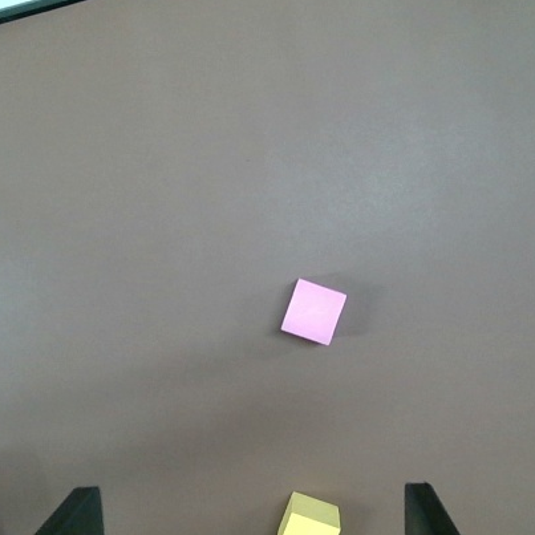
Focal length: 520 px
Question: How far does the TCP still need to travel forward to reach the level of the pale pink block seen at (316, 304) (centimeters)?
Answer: It's 43.1 centimeters.

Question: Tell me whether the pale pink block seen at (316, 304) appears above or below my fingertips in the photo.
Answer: The pale pink block seen at (316, 304) appears above the fingertips in the photo.

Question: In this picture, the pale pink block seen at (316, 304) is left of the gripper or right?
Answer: That's right.

